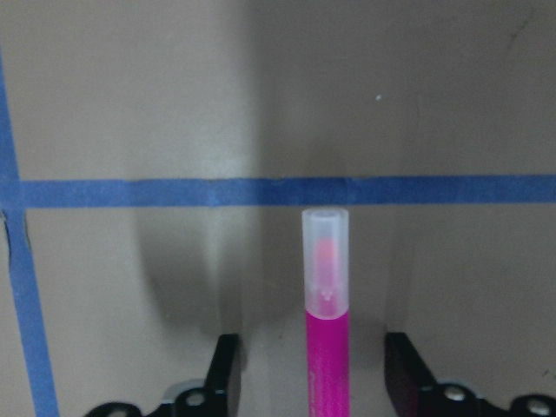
Question: Give me the depth of the point at [422, 364]. (Unit: cm) No need to be exact. Just the number.
Answer: 13

Question: What depth does the camera see the point at [56, 347] at, in cm? No need to be exact. Just the number.
Answer: 16

Question: If I'm looking through this camera, how far away is the point at [541, 114], in cm? No need to be exact. Just the number.
Answer: 14

Question: Work out how far the point at [173, 82] is from the camera's viewpoint. (Unit: cm) No need to be exact. Just the number.
Answer: 14

